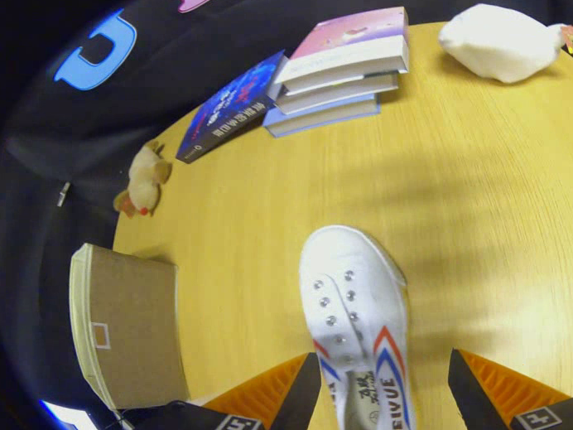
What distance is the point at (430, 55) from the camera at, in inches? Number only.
12.9
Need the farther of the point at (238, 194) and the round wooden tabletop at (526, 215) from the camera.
point at (238, 194)
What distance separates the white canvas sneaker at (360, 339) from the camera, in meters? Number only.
0.183
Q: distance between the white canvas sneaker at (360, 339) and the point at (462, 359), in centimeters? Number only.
9.5
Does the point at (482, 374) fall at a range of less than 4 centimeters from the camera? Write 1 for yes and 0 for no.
0
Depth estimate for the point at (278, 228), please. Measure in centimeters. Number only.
33.8
